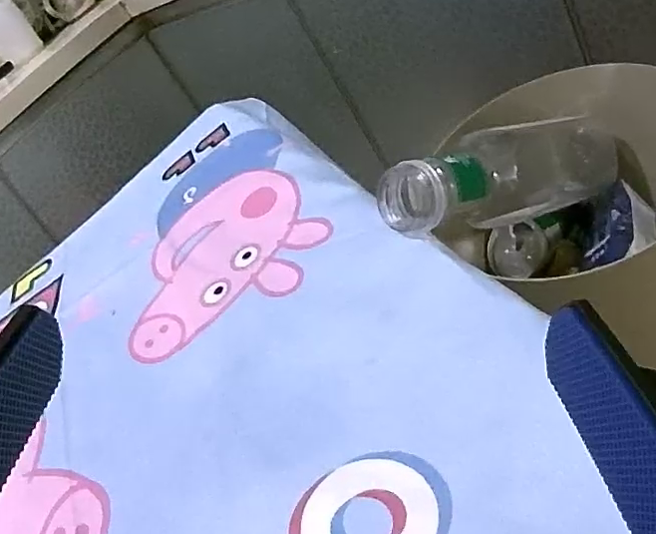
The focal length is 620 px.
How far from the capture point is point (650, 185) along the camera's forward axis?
1.407ft

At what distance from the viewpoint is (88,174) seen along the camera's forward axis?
0.990m

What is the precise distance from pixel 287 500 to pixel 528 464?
0.370 ft

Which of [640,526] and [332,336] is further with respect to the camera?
[332,336]

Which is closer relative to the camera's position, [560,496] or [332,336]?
[560,496]

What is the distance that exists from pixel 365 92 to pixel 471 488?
66.8 cm

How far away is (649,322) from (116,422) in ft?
1.084

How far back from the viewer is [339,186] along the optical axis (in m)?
0.421

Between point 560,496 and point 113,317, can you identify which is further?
point 113,317

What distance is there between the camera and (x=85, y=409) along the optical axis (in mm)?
391

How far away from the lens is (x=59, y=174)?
37.53 inches

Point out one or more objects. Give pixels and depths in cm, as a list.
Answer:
- cartoon-pig tablecloth (298,391): 32.2 cm

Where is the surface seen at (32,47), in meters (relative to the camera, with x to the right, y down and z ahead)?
(-0.580, -0.408, 1.044)

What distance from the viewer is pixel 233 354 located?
0.363 m

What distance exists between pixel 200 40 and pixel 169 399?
75.0 centimetres

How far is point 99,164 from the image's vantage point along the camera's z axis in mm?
1000

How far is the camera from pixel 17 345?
9.8cm

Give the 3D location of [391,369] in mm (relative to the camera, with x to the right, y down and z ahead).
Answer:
(31, 51, 301)
